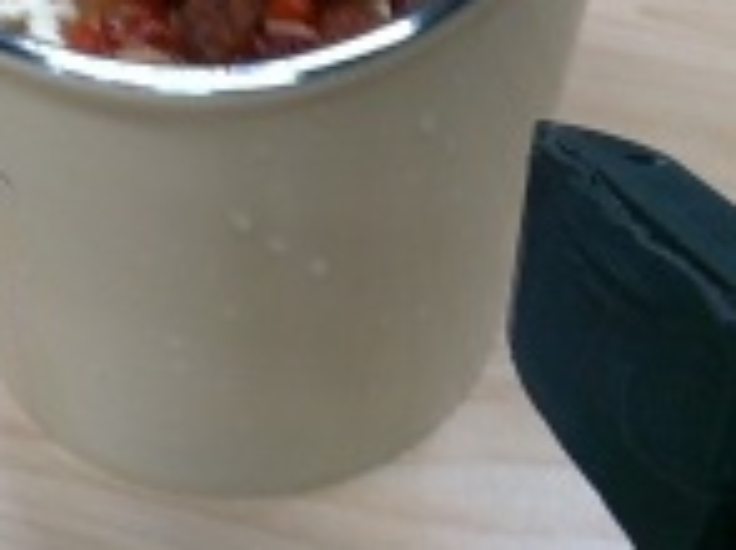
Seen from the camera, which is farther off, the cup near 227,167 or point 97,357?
Point 97,357.

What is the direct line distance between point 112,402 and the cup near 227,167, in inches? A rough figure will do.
Approximately 3 inches.

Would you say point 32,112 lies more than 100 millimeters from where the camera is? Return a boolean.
True

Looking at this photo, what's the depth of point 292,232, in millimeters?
Around 169 millimeters.

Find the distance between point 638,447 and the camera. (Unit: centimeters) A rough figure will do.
That's 9 centimeters.

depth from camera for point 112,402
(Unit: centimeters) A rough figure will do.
Somewhere near 22 centimeters.

